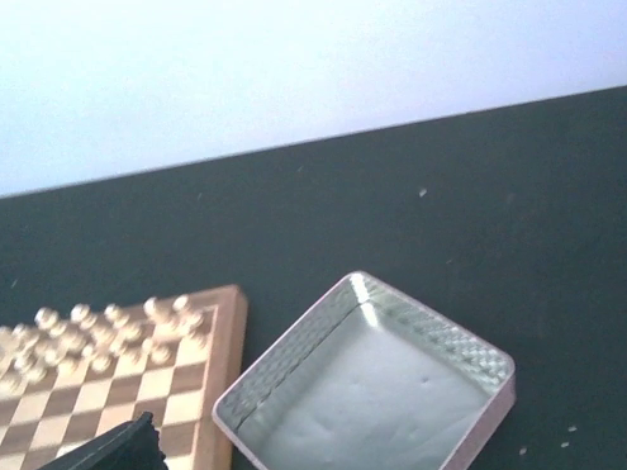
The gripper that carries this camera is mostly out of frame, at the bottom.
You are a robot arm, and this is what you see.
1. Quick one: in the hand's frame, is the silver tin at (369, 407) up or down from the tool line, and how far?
20.4 cm down
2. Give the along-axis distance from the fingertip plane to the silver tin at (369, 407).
24.8 cm
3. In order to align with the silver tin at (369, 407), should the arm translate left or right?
Left
